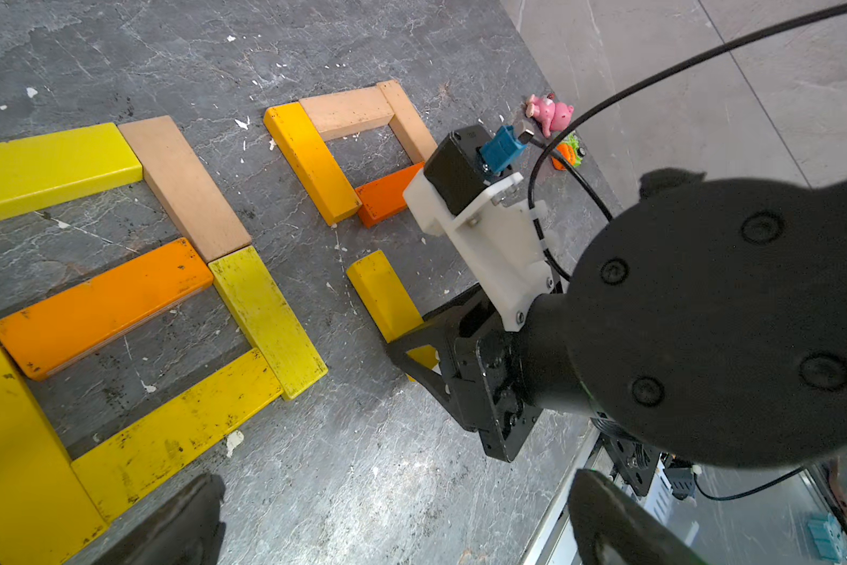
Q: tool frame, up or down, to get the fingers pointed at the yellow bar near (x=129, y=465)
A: Down
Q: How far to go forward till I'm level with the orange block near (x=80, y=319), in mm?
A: About 85 millimetres
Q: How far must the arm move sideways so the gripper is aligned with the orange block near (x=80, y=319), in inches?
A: Left: 5.9 inches
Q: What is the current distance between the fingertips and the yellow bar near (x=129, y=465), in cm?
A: About 14.1 centimetres
